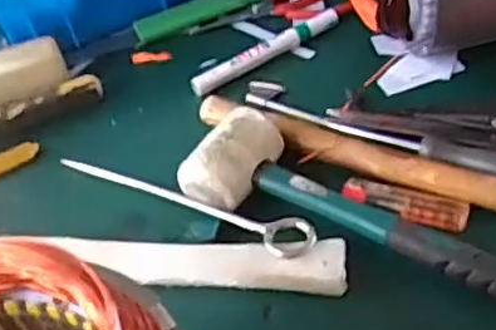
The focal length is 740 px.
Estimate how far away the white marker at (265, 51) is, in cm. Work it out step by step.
Edges: (191, 90), (337, 14)
Actual size across the line of sight ~ 13.8 cm
Size in the image = sqrt((337 - 191)**2 + (90 - 14)**2) = 165 px
Depth = focal length * actual size / size in the image = 740 * 13.8 / 165 = 61.9 cm
